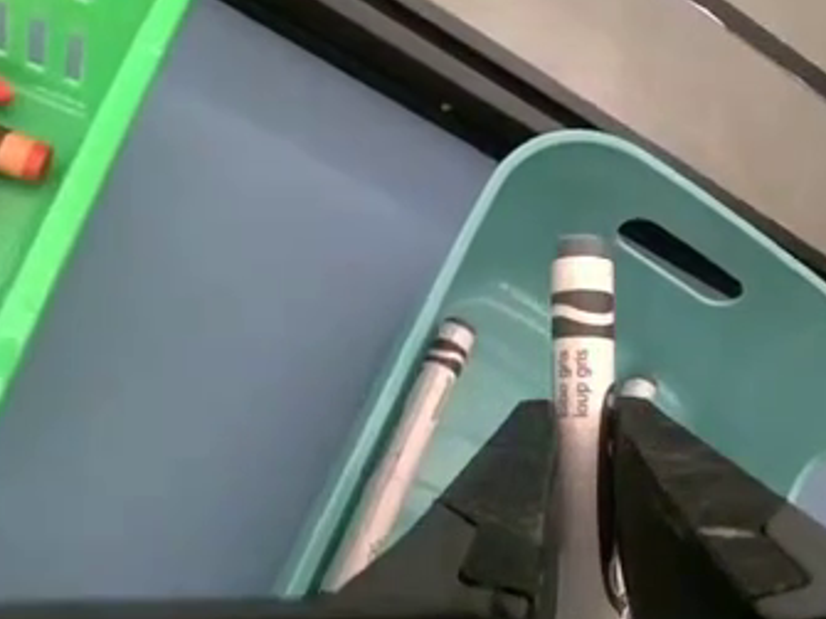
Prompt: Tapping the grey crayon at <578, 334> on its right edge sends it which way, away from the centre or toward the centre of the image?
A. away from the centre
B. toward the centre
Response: B

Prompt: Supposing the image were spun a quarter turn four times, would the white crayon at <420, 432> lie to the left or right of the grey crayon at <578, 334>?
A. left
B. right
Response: A

